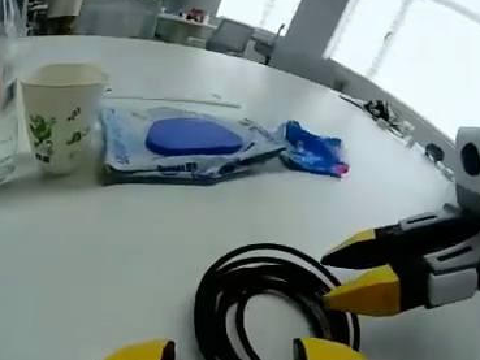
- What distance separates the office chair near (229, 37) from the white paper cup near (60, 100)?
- Somewhere around 3.068 m.
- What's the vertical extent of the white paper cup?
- I'd say 0.081 m.
